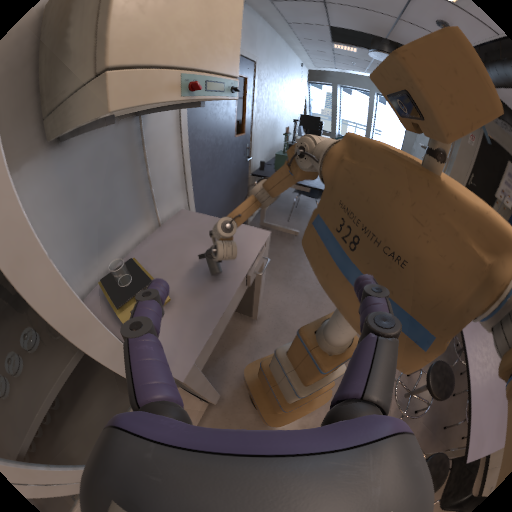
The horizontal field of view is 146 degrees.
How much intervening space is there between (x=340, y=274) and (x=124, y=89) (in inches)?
21.58

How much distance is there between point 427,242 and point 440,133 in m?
0.145

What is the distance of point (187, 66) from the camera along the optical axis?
1.065 ft

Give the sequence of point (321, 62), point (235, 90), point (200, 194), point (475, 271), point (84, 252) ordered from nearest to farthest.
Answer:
point (475, 271)
point (235, 90)
point (84, 252)
point (200, 194)
point (321, 62)

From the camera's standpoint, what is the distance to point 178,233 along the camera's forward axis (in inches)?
43.26

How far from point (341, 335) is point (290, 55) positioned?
3778 mm

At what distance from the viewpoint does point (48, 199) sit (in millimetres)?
445

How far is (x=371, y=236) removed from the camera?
0.285m

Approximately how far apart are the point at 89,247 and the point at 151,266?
13.03 inches

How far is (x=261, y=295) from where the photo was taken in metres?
1.513

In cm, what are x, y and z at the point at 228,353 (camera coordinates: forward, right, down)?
(147.2, -22.0, 77.9)

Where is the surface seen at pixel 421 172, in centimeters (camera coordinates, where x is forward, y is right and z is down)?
(19.3, 22.6, -11.4)

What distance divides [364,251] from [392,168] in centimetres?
14.2

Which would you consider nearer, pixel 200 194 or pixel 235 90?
pixel 235 90

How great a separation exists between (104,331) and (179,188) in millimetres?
1143

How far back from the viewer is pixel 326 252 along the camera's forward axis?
0.399m

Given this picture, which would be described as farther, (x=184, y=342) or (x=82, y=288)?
(x=82, y=288)

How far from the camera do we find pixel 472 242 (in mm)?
150

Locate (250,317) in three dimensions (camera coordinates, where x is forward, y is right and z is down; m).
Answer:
(1.701, -0.048, 0.536)

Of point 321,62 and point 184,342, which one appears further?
point 321,62

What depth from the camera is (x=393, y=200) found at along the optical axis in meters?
0.240

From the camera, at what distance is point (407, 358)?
250 mm

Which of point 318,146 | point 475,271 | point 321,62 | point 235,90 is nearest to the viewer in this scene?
point 475,271
